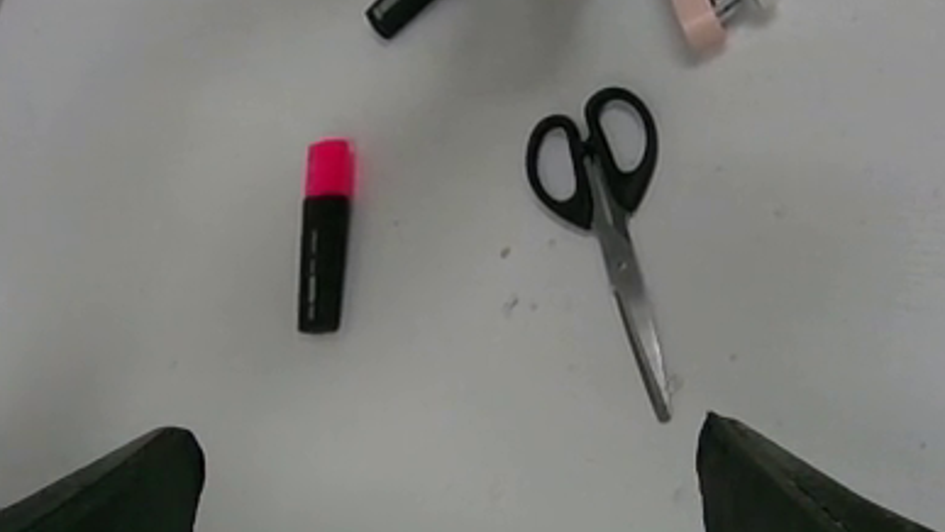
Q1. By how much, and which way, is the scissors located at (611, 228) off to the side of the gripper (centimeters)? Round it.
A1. The left/right gap between the gripper fingers and the scissors located at (611, 228) measures 6 centimeters to the right.

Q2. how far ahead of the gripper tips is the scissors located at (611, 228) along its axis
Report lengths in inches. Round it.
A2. For the fingertips to be even with the scissors located at (611, 228), the arm must advance 9 inches.

